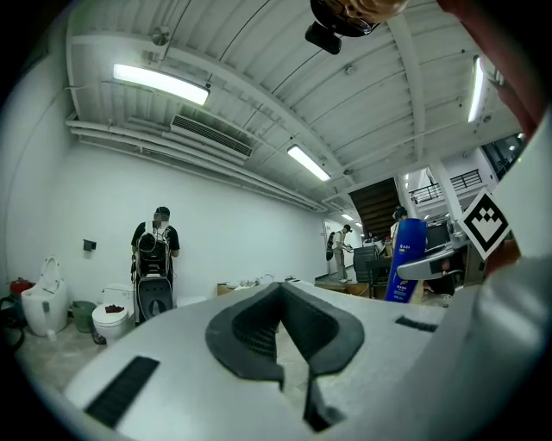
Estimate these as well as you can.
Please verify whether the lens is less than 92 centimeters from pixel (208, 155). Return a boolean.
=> false
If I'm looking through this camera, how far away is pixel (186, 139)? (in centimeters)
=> about 152.1 centimeters
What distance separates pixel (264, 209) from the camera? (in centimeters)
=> about 301.3 centimeters
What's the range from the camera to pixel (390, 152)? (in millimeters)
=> about 2097 millimeters
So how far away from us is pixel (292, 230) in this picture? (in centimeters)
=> about 351.5 centimeters
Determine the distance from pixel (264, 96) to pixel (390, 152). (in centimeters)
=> about 275.4 centimeters
